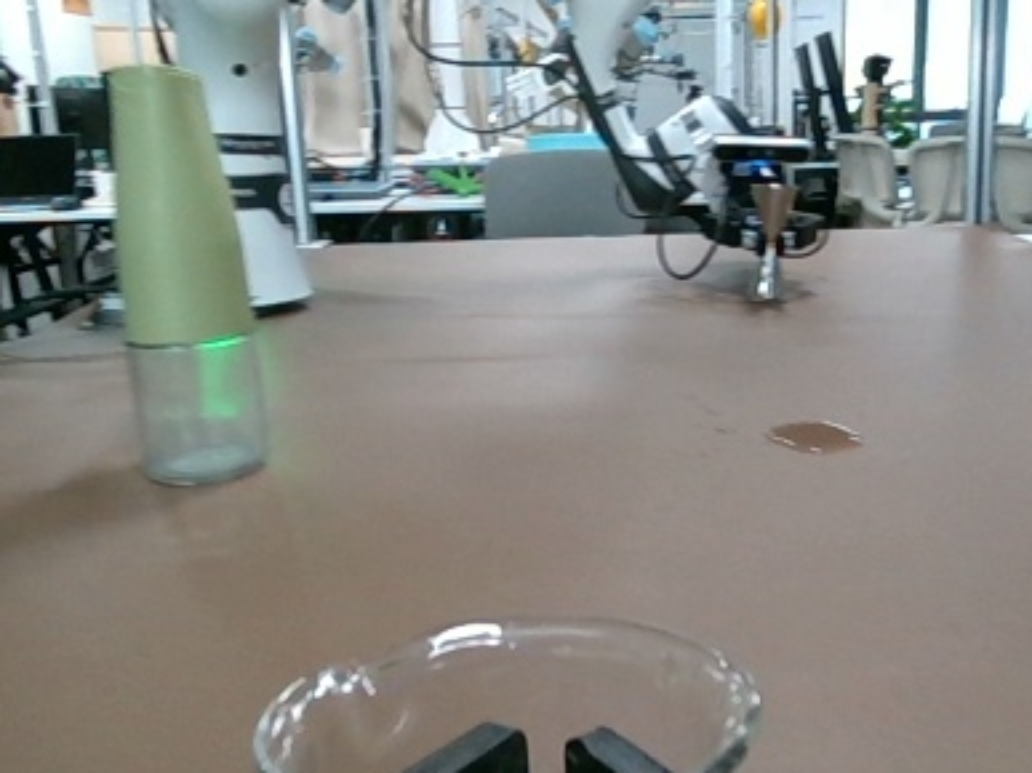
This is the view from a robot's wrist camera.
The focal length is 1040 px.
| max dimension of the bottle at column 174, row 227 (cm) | 23 |
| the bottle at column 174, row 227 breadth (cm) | 6 |
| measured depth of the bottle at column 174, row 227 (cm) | 57 |
